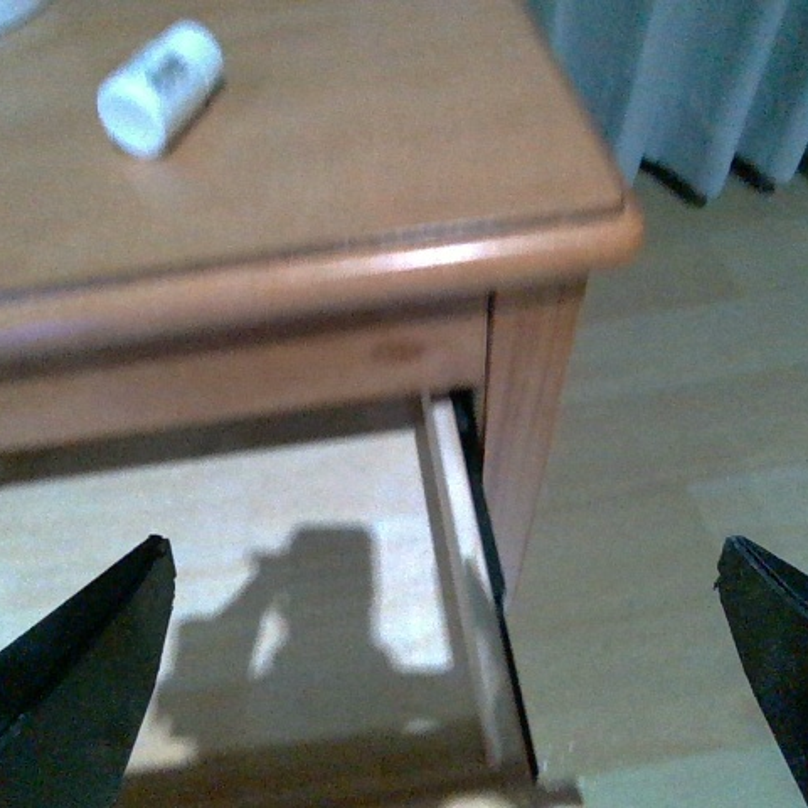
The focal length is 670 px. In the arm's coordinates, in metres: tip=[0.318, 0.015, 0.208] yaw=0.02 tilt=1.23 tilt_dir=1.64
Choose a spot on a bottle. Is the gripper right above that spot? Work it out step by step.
Bottle: pixel (160, 88)
Where the gripper would land: (456, 686)
Offset right in the picture ≈ -0.101 m
Offset up in the picture ≈ 0.216 m
Picture right, in the arm's axes = (cos(yaw), sin(yaw)) = (cos(0.02), sin(0.02)) = (1.000, 0.020)
Picture up, in the arm's axes = (-sin(yaw), cos(yaw)) = (-0.020, 1.000)
Move = offset right × picture right + offset up × picture up = -0.101 × (1.000, 0.020) + 0.216 × (-0.020, 1.000) = (-0.105, 0.214) m
Target = tip + move = (0.318, 0.015) + (-0.105, 0.214) = (0.213, 0.229) m
Length of the move = √((-0.105)² + 0.214²) = 0.238 m
Lined up (within 0.02 m)? 0.238 ≥ 0.02, so no
